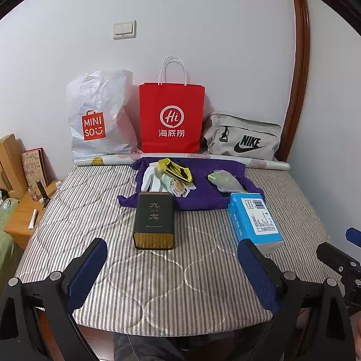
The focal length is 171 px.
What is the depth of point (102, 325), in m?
0.216
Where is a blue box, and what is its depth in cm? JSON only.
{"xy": [254, 220], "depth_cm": 34.4}
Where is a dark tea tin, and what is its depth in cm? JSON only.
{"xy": [153, 220], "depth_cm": 33.0}
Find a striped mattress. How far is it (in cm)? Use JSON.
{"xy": [147, 277], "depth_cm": 30.0}
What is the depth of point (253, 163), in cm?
61.3
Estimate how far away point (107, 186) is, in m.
0.504
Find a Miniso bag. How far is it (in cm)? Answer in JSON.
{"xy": [97, 117], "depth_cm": 48.8}
